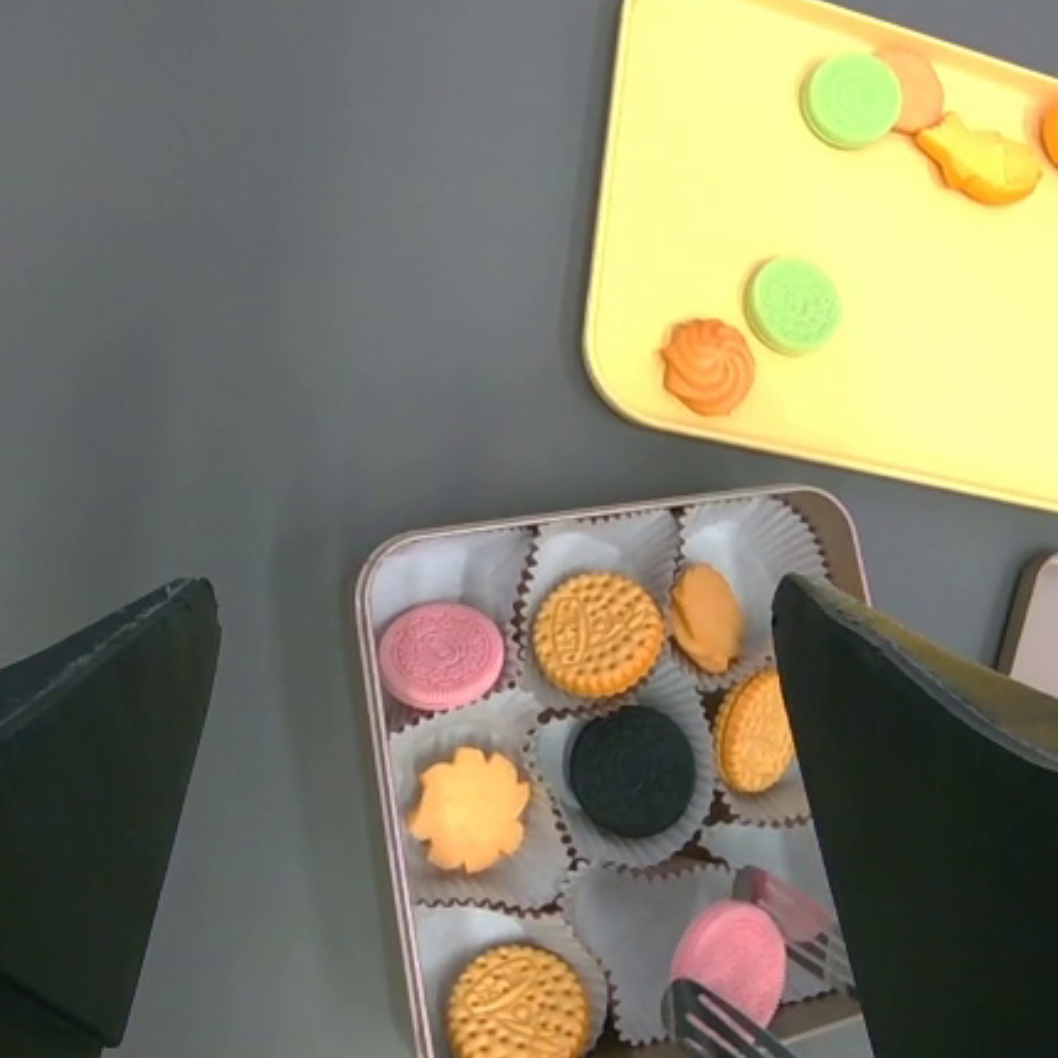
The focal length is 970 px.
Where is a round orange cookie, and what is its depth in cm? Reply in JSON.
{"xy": [598, 630], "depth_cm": 35.2}
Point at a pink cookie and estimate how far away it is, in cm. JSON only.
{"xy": [442, 649], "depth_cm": 33.8}
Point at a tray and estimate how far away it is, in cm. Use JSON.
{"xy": [1002, 363], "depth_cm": 45.1}
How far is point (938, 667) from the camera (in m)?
0.103
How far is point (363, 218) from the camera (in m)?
0.384
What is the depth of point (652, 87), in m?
0.427
